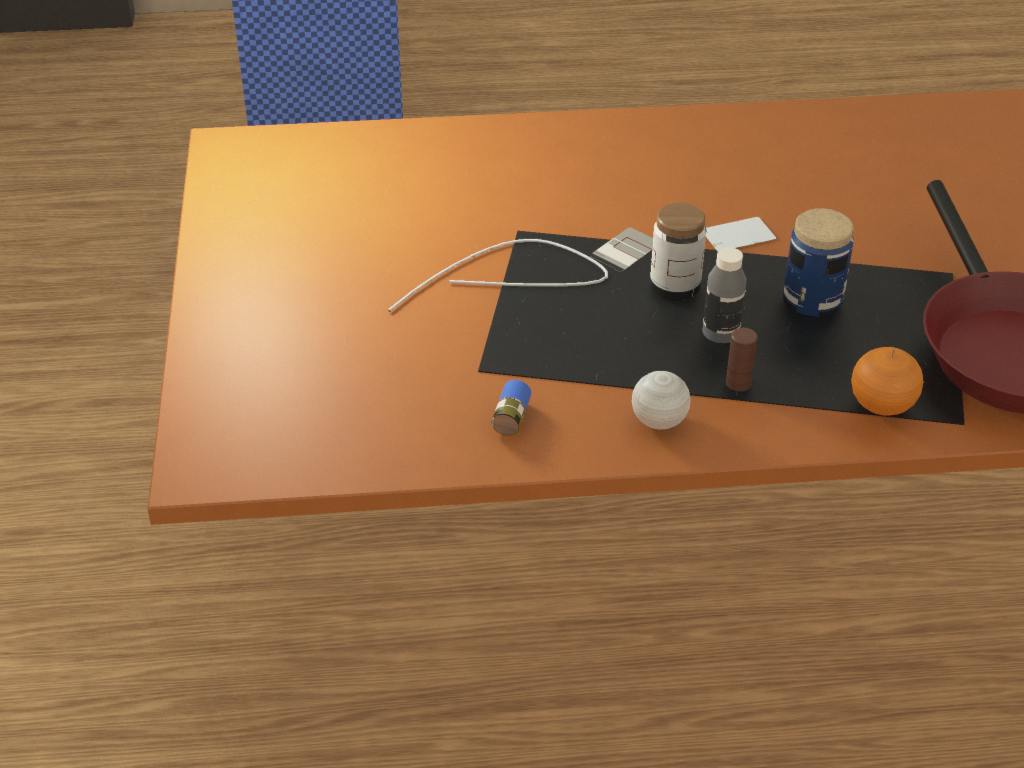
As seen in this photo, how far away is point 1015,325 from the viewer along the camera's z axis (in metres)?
1.931

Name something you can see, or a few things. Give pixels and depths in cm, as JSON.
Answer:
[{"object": "cylinder", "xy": [741, 359], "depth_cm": 180.9}, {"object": "battery", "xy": [511, 407], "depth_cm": 177.6}]

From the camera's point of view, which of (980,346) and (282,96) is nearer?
(980,346)

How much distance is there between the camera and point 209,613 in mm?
2717

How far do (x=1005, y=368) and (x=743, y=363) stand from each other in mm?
326

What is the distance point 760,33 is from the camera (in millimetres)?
4282

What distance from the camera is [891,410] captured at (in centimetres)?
178.0

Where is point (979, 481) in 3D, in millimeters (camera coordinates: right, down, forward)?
(886, 185, 2967)

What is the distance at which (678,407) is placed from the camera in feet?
5.762

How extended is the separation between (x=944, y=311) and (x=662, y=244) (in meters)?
0.356

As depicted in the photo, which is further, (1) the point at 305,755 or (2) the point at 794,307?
(1) the point at 305,755

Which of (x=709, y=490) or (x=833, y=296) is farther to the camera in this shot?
(x=709, y=490)

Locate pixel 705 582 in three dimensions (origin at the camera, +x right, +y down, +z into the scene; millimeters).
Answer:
(343, 352, 2773)

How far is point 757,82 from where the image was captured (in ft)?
13.399

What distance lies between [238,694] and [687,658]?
0.752 meters

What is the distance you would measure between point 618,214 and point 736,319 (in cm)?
30.2

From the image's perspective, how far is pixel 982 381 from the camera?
185.1 centimetres

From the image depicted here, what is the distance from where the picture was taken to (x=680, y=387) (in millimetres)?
1762
